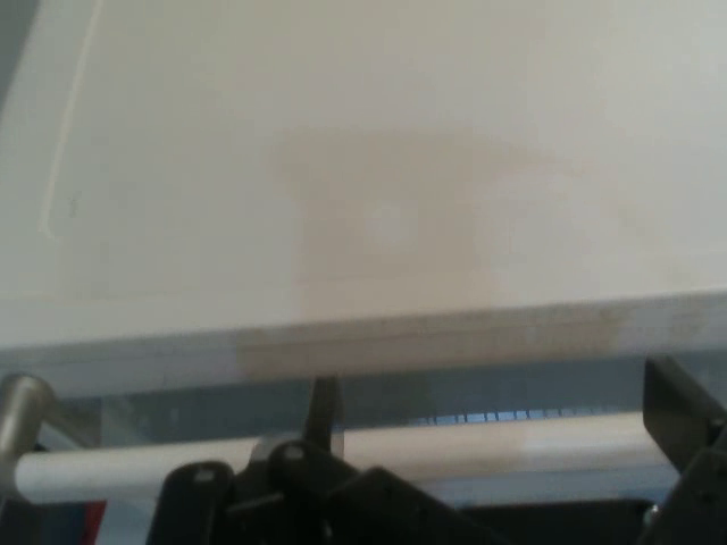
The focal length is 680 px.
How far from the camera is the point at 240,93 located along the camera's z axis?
0.348 metres

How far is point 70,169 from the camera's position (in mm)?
335

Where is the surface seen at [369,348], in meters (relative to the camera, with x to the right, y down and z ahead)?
(0.002, 0.033, 0.298)

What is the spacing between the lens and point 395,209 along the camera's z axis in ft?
1.000

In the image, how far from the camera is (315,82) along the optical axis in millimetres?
347

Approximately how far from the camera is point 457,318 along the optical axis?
0.283 meters

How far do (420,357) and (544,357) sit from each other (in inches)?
2.19

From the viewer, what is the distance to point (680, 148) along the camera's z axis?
12.06 inches

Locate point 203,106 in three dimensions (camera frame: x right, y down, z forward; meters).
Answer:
(-0.080, -0.083, 0.346)

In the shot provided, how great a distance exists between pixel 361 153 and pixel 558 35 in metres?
0.119

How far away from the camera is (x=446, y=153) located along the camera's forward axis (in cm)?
31.7

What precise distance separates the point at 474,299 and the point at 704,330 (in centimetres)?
10.2

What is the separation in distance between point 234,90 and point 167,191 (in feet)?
0.217

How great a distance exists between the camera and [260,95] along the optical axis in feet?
1.134
